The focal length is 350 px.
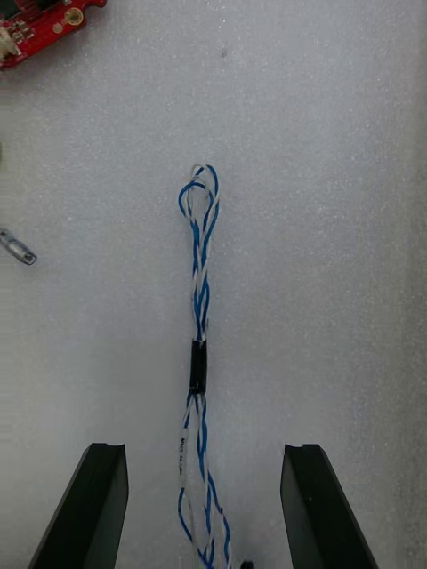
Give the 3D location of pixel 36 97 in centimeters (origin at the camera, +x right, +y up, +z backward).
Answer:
(-6.2, 6.9, -12.8)

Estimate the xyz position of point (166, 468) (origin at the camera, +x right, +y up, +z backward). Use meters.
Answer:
(-0.014, -0.068, -0.129)

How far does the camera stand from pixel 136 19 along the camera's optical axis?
12.4 centimetres

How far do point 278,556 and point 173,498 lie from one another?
44 millimetres

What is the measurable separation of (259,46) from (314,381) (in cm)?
12.0

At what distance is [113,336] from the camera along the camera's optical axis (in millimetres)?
129

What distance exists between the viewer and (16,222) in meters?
0.13

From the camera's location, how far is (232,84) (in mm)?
123

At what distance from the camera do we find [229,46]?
0.402 ft

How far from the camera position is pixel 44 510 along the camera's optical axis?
0.432 feet

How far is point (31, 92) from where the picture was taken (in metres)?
0.13

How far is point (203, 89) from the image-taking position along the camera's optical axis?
0.12 meters

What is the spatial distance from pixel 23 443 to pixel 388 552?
0.458ft

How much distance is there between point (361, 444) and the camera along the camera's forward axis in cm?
12.4

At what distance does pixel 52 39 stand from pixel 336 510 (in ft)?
0.53

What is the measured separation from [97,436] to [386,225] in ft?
0.42

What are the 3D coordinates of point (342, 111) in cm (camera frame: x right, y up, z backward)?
(4.7, 6.0, -12.1)

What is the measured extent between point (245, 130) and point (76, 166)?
6.2cm
